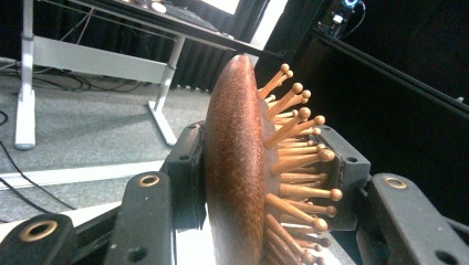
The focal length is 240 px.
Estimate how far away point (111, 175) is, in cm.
120.3
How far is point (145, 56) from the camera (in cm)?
186.5
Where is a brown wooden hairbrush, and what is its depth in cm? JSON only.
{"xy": [258, 183], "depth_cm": 7.2}
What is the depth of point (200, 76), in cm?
233.9
